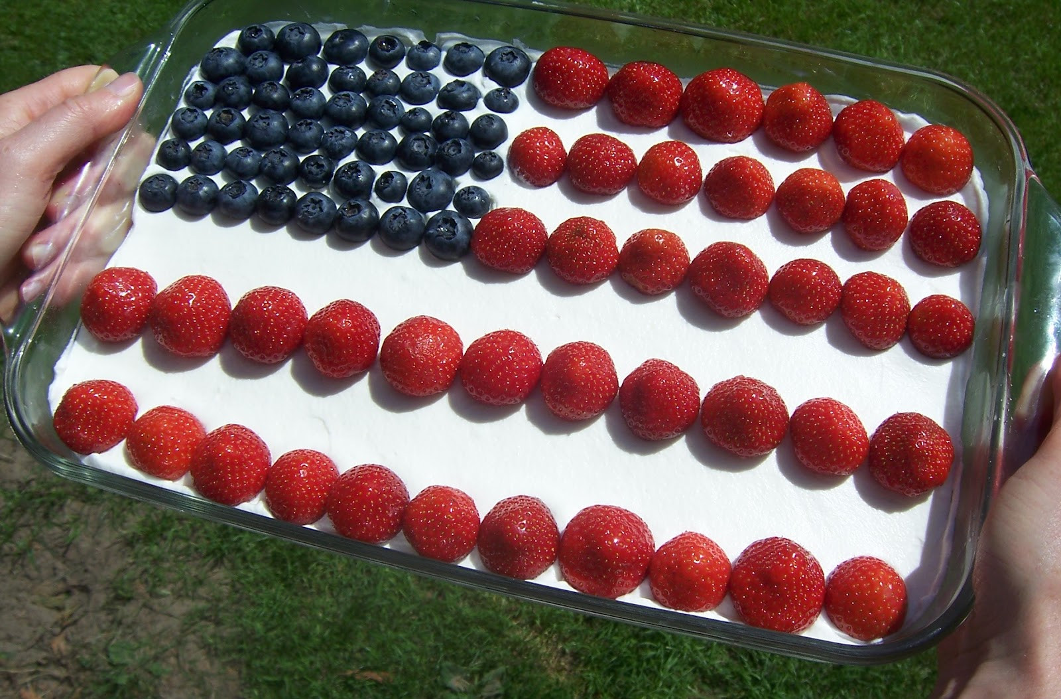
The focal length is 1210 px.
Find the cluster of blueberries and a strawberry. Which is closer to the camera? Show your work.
Cluster of blueberries: at (337, 137), depth: about 48.3 cm
Strawberry: at (778, 585), depth: about 39.9 cm
Compare the depths: 39.9 < 48.3
Closer: strawberry
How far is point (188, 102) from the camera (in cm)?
50.2
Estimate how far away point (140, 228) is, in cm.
48.0
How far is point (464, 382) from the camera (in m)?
0.44
